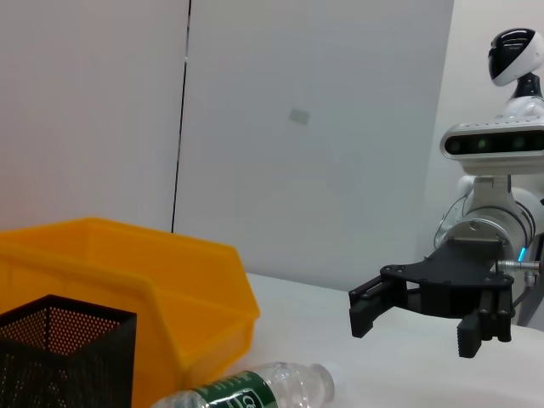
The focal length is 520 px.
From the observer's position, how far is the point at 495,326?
1.037 ft

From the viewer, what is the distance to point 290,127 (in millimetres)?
805

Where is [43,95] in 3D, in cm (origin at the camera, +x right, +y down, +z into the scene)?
(-24.0, -11.9, 56.4)

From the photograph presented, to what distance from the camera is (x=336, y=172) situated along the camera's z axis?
798 millimetres

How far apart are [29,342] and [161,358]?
0.303ft

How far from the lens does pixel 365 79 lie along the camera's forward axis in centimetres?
76.7

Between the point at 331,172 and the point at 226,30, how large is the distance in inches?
10.83

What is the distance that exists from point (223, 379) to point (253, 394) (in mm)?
29

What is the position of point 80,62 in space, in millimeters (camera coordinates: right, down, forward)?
(-218, -168, 612)

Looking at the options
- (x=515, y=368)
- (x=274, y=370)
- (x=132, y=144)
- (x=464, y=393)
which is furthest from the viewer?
(x=132, y=144)

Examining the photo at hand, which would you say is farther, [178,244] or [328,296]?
[328,296]

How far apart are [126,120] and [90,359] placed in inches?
18.56

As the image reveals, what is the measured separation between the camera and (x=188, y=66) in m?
0.834

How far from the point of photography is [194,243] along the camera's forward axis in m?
0.516

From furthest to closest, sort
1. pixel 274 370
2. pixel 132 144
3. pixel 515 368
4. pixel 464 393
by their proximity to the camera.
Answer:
1. pixel 132 144
2. pixel 515 368
3. pixel 464 393
4. pixel 274 370

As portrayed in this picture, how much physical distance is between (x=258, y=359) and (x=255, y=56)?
47.1cm

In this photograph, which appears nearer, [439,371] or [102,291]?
[102,291]

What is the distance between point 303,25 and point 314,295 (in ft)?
1.323

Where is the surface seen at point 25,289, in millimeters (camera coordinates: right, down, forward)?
(-204, 71, 445)

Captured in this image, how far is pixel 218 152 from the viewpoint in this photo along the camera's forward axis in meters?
0.842

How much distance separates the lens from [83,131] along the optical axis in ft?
2.083

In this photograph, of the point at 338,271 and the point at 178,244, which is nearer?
the point at 178,244

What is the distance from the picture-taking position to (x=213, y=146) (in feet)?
2.764
